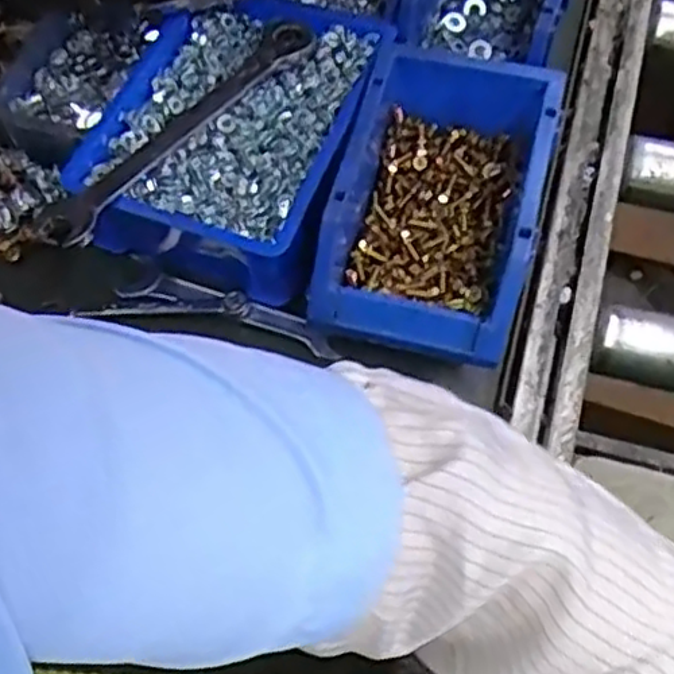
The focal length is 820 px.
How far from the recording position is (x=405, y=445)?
251 millimetres

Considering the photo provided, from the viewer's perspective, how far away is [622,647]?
24.6 centimetres

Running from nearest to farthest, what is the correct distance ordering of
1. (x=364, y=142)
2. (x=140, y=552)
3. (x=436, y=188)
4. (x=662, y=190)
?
(x=140, y=552) → (x=364, y=142) → (x=436, y=188) → (x=662, y=190)

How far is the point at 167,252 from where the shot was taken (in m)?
0.522

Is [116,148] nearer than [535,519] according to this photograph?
No

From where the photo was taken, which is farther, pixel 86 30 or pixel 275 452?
pixel 86 30

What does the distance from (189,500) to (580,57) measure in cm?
51.6

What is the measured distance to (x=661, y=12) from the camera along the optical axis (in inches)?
25.64

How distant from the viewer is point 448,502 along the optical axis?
0.243 meters

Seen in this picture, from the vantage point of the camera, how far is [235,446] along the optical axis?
8.36 inches

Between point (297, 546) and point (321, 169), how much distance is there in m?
0.304

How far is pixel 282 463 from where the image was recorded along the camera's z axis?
0.218 meters

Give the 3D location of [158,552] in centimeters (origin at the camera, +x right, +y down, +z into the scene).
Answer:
(-4.6, 5.5, 20.4)

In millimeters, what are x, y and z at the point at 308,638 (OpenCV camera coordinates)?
(-9, 88, 236)

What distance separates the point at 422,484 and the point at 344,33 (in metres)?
0.376

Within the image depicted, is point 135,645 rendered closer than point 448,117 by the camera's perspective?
Yes

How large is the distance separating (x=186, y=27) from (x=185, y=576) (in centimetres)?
42.5

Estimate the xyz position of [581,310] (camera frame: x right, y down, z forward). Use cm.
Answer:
(15.2, -1.6, 51.6)

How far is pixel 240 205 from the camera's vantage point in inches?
19.22

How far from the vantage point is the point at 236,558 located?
0.214 m

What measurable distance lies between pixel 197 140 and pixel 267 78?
63mm

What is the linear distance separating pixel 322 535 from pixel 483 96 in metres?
0.368

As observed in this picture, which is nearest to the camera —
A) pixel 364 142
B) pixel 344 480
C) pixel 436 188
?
pixel 344 480
